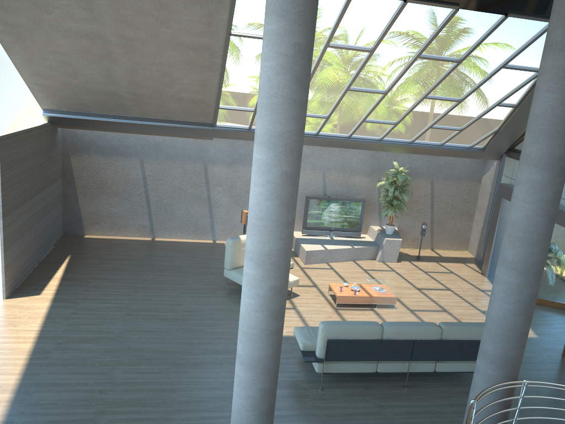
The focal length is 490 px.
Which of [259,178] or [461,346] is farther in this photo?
[461,346]

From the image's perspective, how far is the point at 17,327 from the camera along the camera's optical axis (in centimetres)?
748

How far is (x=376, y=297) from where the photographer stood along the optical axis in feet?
30.8

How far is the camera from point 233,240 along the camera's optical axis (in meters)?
9.46

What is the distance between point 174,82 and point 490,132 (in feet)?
22.7

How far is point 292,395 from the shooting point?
6.47m

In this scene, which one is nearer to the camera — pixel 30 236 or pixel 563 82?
pixel 563 82

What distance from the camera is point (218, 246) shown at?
39.8 feet

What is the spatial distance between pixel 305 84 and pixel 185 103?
6.61 m

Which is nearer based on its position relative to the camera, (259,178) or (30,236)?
(259,178)

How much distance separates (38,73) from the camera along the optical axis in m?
8.65

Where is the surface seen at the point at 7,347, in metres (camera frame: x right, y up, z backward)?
(-3.89, -1.91, -6.91)

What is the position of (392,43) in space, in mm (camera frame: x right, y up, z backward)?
(1705, 2616, -7619)

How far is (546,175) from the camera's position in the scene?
407 cm

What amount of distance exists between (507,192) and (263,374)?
29.5 feet

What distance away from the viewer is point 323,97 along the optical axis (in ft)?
30.7

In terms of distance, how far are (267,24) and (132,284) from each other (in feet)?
23.3

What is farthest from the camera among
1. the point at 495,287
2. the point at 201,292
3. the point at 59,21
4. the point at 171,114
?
the point at 171,114

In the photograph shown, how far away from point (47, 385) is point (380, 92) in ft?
23.4

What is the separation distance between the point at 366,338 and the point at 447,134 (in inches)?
244

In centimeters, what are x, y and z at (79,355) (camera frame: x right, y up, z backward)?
(-285, -202, -689)

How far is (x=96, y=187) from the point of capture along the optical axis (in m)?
11.7

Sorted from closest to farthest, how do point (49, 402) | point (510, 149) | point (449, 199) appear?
point (49, 402)
point (510, 149)
point (449, 199)
